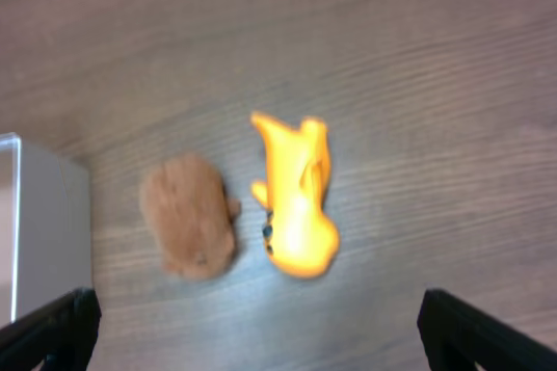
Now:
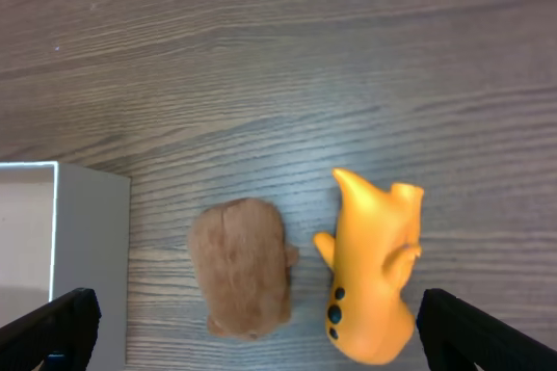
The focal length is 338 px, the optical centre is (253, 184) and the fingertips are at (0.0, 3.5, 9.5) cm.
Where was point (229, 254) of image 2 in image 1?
[170, 189]
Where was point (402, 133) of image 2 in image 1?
[312, 98]
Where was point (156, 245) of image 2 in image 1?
[116, 224]
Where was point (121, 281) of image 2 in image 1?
[87, 262]
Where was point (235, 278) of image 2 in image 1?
[177, 208]
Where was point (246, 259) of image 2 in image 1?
[185, 190]
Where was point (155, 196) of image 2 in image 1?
[112, 182]
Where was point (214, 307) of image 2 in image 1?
[163, 238]
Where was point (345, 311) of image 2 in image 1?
[275, 226]
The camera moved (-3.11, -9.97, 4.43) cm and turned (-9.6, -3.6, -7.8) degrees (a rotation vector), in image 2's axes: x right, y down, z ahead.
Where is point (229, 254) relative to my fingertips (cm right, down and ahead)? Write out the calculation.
In image 1: (170, 189)
Lens distortion: small
Without the rotation = (170, 189) rotated by (9.6, 3.6, 7.8) degrees = (195, 122)
Shift in y = 122 - 254 = -132 px
Pixels from centre = 122 - 184 = -62 px
Depth = (focal length · move down - pixels from centre · move ahead) / shift = (338 · (-9.97) - (-62) · 4.43) / (-132) = (-3369.86 - (-274.66)) / (-132) = -3095.2 / (-132) = 23.4 cm
Right of the camera = (x - centre x) · depth / focal length = (229 - 253) · 23.4 / 338 = -1.7 cm
Down from the camera = (y - centre y) · depth / focal length = (254 - 184) · 23.4 / 338 = 4.8 cm
Offset = (right, down, depth) - fingertips = (-1.7, 4.8, 23.4) - (0.0, 3.5, 9.5) = (-1.7, 1.3, 13.9) cm
Would the fingertips close on that exact spot? no
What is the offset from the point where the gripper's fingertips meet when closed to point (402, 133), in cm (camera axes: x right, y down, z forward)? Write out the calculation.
In image 1: (312, 98)
Lens distortion: small
Without the rotation = (312, 98) rotated by (9.6, 3.6, 7.8) degrees = (354, 44)
Shift in y = 44 - 133 = -89 px
Pixels from centre = 44 - 184 = -140 px
Depth = (focal length · move down - pixels from centre · move ahead) / shift = (338 · (-9.97) - (-140) · 4.43) / (-89) = (-3369.86 - (-620.2)) / (-89) = -2749.66 / (-89) = 30.9 cm
Right of the camera = (x - centre x) · depth / focal length = (402 - 253) · 30.9 / 338 = 13.6 cm
Down from the camera = (y - centre y) · depth / focal length = (133 - 184) · 30.9 / 338 = -4.7 cm
Offset = (right, down, depth) - fingertips = (13.6, -4.7, 30.9) - (0.0, 3.5, 9.5) = (13.6, -8.2, 21.4) cm
Would the fingertips close on that exact spot? no
